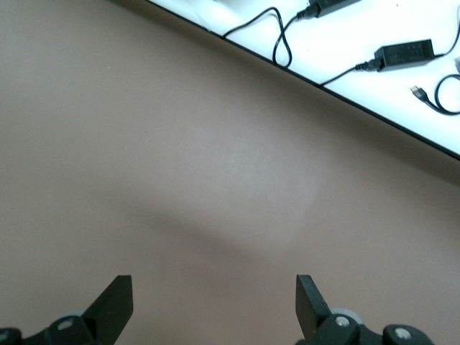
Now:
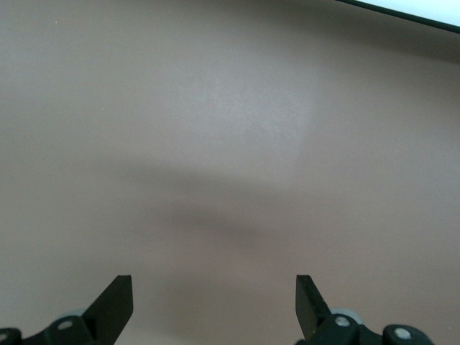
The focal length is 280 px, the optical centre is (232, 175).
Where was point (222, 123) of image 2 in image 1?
[232, 187]
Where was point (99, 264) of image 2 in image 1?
[76, 298]
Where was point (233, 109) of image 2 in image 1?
[245, 177]
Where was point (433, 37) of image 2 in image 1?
[431, 155]
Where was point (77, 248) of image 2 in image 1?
[59, 276]
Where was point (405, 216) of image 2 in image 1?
[388, 315]
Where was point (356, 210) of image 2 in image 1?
[342, 299]
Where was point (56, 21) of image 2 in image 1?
[108, 67]
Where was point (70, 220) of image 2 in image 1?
[62, 246]
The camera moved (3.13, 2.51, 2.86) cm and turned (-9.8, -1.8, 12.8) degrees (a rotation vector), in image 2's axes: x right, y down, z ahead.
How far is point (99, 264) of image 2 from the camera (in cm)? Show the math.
Same point in image 1: (76, 298)
Lens distortion: small
With the camera's turn undone = (76, 298) rotated by (9.8, 1.8, -12.8) degrees = (120, 271)
Shift in x = 120 − 99 = 21 px
Pixels from centre = 120 − 232 = -112 px
Depth = (focal length × move right − pixels from centre × move ahead) / shift = (280 × 3.13 − (-112) × 2.86) / 21 = (876.4 − (-320.32)) / 21 = 1196.72 / 21 = 57.0 cm
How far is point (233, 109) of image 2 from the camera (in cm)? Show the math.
Same point in image 1: (245, 177)
Lens distortion: small
With the camera's turn undone = (245, 177) rotated by (9.8, 1.8, -12.8) degrees = (249, 125)
Shift in x = 249 − 233 = 16 px
Pixels from centre = 249 − 232 = 17 px
Depth = (focal length × move right − pixels from centre × move ahead) / shift = (280 × 3.13 − 17 × 2.86) / 16 = (876.4 − 48.62) / 16 = 827.78 / 16 = 51.7 cm
